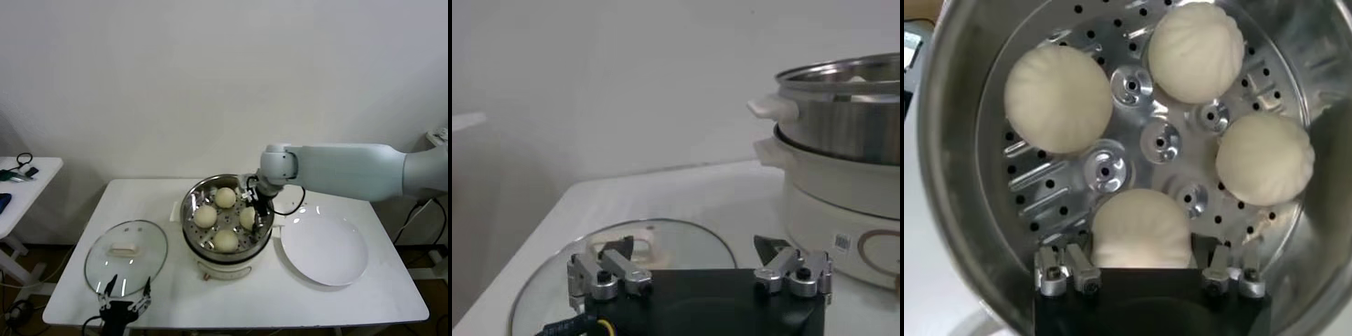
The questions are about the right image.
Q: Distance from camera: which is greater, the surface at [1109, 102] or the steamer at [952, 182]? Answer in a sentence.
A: Of the surface at [1109, 102] and the steamer at [952, 182], the one farther from the camera is the surface at [1109, 102].
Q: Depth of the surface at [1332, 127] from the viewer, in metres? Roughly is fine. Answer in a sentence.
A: In camera coordinates, the surface at [1332, 127] has a depth of 0.22 m.
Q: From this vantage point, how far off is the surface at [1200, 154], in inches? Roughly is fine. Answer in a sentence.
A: From the lens, the surface at [1200, 154] is about 10 in away.
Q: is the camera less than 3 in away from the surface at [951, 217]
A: No.
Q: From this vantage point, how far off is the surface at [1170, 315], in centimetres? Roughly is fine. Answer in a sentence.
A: Relative to the camera, the surface at [1170, 315] sits at a depth of 13 cm.
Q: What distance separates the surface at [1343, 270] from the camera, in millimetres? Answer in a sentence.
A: From the viewpoint of this photo, the surface at [1343, 270] is 185 mm away.
